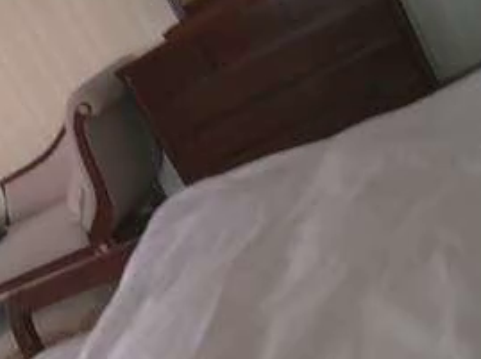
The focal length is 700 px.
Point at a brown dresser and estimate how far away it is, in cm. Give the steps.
Location: (297, 50)
Opposite edges: (149, 116), (401, 6)
Apparent size = √((401 - 149)² + (116 - 6)²) = 275 px
Actual size ≈ 110.7 cm
Depth = focal length × actual size / apparent size = 700 × 110.7 / 275 = 281.8 cm
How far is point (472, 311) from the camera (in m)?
0.684
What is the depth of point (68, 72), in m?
3.631
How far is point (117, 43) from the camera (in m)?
3.482
